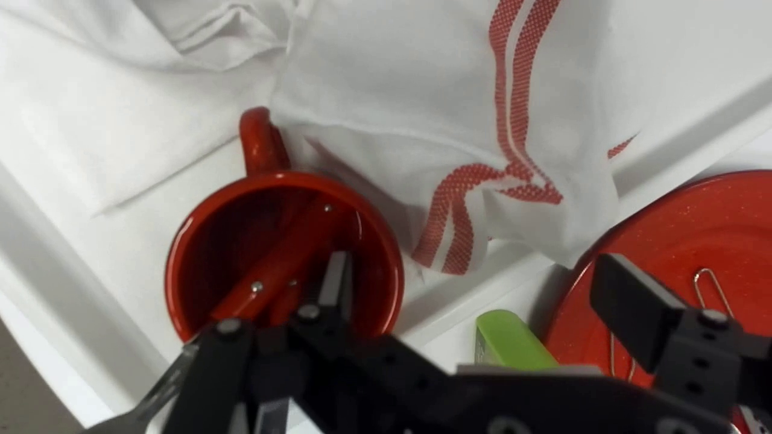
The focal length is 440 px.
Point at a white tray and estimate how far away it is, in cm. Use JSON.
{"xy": [81, 264], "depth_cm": 24.2}
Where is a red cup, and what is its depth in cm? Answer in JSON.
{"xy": [258, 235], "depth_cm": 21.4}
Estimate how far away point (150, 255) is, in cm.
24.4
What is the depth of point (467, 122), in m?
0.134
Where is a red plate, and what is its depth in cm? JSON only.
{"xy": [703, 228], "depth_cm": 27.0}
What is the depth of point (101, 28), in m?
0.158
